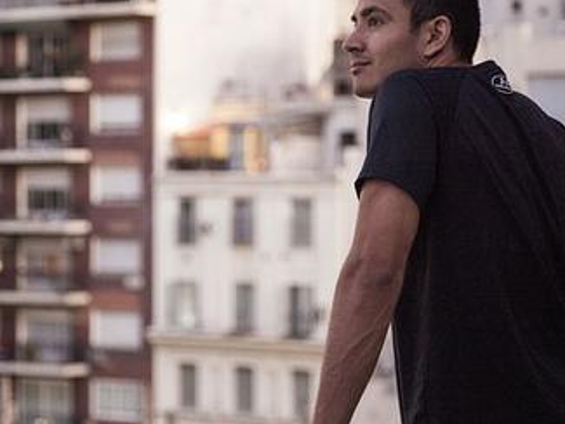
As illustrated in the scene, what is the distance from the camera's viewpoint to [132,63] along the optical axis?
34201 mm

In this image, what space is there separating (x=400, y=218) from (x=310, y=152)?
28.6 metres

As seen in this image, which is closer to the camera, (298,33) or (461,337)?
(461,337)

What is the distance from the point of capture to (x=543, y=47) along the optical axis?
2561cm

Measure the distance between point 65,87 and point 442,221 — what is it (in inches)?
1285

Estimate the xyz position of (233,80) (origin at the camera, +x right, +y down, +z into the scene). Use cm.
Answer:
(-71, -192, 3383)

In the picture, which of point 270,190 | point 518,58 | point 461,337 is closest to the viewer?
point 461,337

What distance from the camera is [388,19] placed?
2.43 meters

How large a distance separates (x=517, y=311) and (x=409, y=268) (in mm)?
116

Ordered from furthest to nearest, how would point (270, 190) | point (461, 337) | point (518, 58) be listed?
point (270, 190), point (518, 58), point (461, 337)

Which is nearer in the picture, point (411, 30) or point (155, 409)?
point (411, 30)

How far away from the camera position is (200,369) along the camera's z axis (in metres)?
31.8

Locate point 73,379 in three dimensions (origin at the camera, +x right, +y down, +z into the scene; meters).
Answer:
(-3.08, 2.48, 34.07)

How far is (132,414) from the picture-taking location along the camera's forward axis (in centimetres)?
3313

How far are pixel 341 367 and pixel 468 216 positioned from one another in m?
0.20

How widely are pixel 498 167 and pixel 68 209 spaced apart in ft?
109

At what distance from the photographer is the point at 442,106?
2.29m

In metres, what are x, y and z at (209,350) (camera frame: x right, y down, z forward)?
(-1.00, 1.90, 31.68)

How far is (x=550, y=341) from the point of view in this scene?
234cm

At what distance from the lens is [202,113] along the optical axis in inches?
1330

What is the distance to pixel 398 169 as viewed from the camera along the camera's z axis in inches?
88.9

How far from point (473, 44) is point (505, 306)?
0.31 metres

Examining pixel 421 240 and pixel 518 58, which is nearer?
pixel 421 240
